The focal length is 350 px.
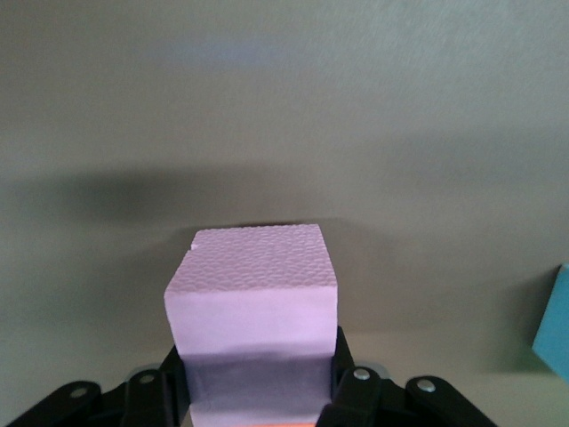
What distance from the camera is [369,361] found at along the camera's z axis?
22.5cm

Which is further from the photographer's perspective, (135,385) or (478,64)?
(478,64)

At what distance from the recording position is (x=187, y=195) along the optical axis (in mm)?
192

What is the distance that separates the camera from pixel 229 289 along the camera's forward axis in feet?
0.368

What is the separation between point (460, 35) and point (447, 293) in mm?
143

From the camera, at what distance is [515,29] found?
0.165 m

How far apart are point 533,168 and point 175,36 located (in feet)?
0.654

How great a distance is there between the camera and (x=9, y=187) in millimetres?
192

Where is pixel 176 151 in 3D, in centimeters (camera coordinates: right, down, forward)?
(-5.9, -3.4, 18.5)

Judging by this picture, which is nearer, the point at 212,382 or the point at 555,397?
the point at 212,382

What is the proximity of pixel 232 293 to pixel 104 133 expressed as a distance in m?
0.127

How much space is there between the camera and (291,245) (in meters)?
0.146

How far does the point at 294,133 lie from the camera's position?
181 mm

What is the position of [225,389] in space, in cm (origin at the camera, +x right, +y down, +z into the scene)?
(-2.2, 6.4, 12.5)

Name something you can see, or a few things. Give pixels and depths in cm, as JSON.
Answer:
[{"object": "pale pink foam cube", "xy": [253, 308], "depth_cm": 11.3}]

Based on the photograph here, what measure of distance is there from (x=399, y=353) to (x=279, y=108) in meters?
0.170

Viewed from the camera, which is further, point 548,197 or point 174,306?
point 548,197

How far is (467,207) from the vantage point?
0.192 m
